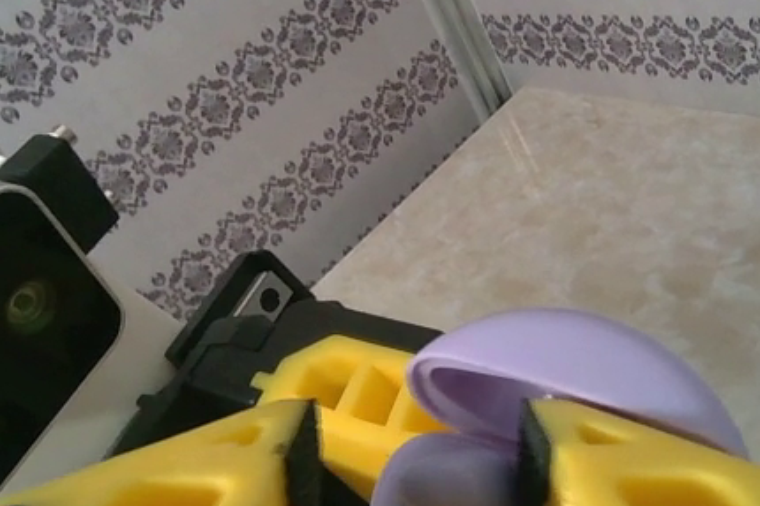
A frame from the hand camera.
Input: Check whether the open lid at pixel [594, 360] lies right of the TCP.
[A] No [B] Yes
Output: B
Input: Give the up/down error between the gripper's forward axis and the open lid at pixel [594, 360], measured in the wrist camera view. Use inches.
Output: up by 0.4 in
